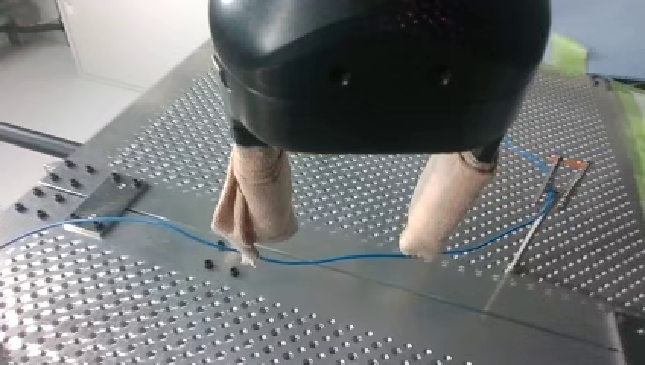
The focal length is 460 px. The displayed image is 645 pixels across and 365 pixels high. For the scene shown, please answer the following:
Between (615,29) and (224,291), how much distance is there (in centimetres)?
110.5

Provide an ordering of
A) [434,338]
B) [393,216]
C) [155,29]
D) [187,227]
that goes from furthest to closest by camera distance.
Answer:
[155,29] > [393,216] > [187,227] > [434,338]

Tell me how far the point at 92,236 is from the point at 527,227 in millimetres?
541

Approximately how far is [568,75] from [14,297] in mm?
1048

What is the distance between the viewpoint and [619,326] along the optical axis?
50.6 cm

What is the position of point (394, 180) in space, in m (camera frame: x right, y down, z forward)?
(0.096, -0.024, 0.663)

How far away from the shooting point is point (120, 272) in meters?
0.50

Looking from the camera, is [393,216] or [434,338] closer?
[434,338]

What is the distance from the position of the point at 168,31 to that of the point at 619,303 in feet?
5.49

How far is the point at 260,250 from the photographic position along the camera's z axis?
540 mm

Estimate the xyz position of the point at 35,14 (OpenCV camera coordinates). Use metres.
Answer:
(-1.349, -0.844, 2.131)

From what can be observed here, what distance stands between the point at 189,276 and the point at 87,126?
1.48m

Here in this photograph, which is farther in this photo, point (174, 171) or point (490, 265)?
point (174, 171)

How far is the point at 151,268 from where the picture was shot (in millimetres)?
505

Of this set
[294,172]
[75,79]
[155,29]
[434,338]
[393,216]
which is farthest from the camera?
[75,79]

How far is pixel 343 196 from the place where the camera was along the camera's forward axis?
62.5 cm

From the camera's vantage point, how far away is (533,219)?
2.059 feet

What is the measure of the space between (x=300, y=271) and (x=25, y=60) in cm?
211.9

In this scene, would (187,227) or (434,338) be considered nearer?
(434,338)

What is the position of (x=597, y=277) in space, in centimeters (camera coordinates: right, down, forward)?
(32.6, 9.8, 56.2)

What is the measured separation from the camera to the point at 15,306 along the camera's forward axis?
1.490ft

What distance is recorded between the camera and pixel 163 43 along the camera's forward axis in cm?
175.7

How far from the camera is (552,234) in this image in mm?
611
